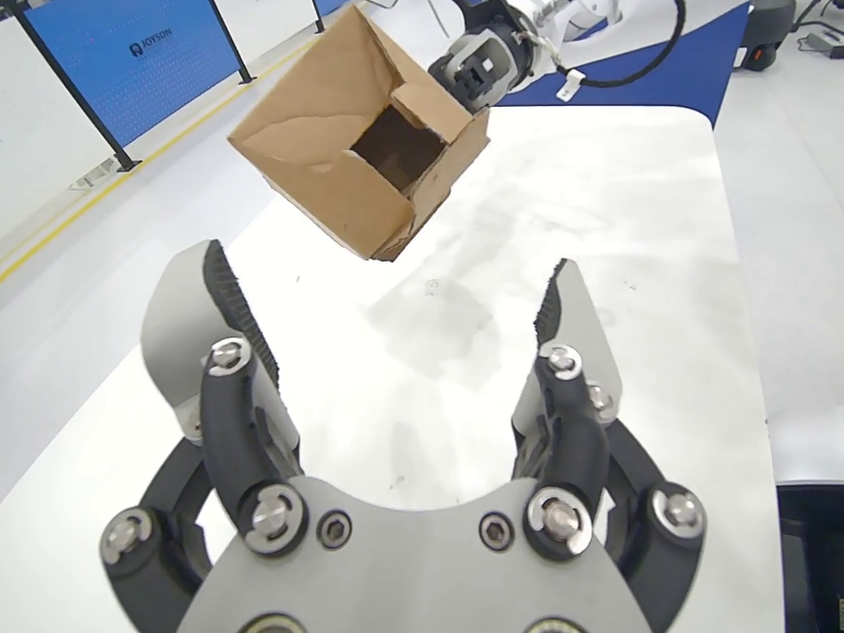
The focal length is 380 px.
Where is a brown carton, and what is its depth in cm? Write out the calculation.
Position in the image: (355, 136)
Edges: (302, 209), (420, 67)
Apparent span = sqrt((420 - 302)^2 + (209 - 67)^2) = 185 px
Physical span: about 8.0 cm
Depth = focal length * physical span / apparent span = 380 * 8.0 / 185 = 16.4 cm
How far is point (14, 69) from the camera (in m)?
2.047
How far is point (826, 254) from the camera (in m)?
1.078
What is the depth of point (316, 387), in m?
0.349
